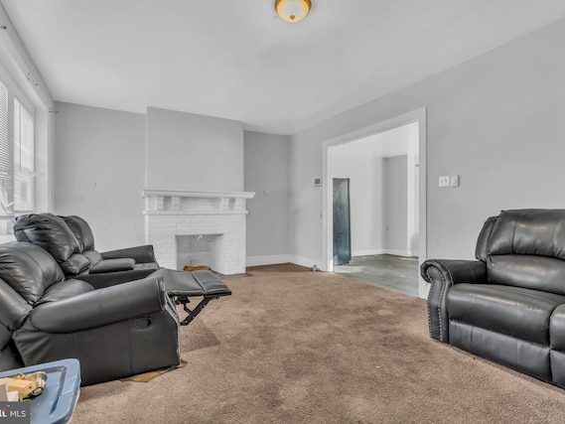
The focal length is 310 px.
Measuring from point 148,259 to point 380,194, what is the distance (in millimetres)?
6096

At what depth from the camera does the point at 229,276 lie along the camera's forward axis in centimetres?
503

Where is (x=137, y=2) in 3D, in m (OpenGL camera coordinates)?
(-1.09, 1.57, -2.34)

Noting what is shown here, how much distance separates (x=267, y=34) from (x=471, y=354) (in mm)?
3001

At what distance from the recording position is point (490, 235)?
104 inches

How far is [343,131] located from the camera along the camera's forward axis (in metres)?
4.91

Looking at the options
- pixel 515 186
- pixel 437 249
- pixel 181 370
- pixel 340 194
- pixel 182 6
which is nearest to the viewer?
pixel 181 370

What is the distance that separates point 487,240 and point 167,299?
2.56 metres

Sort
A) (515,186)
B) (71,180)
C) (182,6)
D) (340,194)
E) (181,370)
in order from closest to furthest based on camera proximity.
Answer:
(181,370), (182,6), (515,186), (71,180), (340,194)

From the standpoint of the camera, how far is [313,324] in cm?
283

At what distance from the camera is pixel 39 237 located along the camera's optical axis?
2.28m

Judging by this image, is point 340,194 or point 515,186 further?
point 340,194

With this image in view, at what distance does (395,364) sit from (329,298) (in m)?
1.62

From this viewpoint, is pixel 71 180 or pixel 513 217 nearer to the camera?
pixel 513 217

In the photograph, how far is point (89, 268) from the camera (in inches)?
103

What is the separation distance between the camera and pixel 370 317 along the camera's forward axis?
119 inches

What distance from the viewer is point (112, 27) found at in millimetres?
2670

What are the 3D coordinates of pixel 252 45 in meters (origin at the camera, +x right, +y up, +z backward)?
(-0.28, 1.57, -2.94)

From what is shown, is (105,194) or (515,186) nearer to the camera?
(515,186)

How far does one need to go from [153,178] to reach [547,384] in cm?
483

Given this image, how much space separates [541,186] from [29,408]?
3.55 meters

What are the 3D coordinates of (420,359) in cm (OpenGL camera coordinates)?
(94, -100, -214)

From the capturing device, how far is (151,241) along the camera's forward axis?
4704 millimetres
